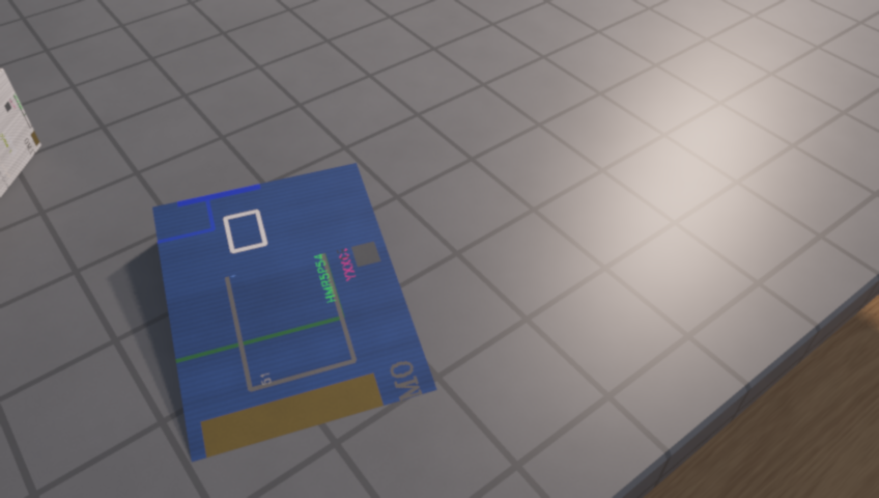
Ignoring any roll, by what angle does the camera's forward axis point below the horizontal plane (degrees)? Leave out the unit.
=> 47
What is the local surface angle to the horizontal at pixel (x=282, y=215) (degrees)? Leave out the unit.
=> 9
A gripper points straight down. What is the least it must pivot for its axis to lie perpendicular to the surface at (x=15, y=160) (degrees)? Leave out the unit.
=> 90
